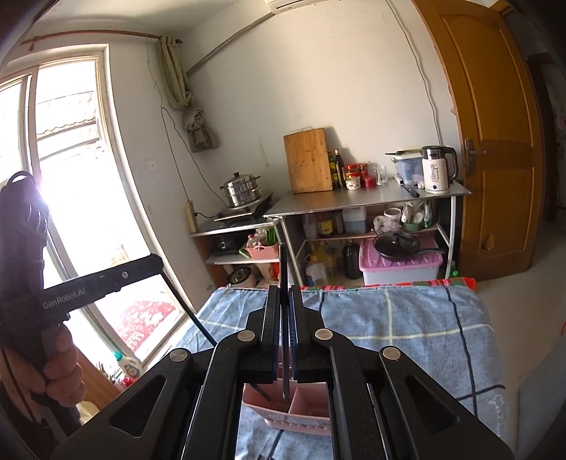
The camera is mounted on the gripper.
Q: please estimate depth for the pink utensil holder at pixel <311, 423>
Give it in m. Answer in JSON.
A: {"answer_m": 0.22}
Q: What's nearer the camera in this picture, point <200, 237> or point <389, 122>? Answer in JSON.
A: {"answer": "point <389, 122>"}
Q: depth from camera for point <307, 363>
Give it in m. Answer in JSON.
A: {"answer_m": 0.07}
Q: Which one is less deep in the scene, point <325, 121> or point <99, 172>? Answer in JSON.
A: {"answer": "point <325, 121>"}
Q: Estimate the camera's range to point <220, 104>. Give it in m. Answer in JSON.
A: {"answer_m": 1.49}
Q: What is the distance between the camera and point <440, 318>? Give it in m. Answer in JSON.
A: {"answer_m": 0.35}
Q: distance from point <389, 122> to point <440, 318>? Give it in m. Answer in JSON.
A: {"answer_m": 1.31}
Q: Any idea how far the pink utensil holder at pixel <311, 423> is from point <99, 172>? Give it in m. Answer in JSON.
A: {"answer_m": 3.00}
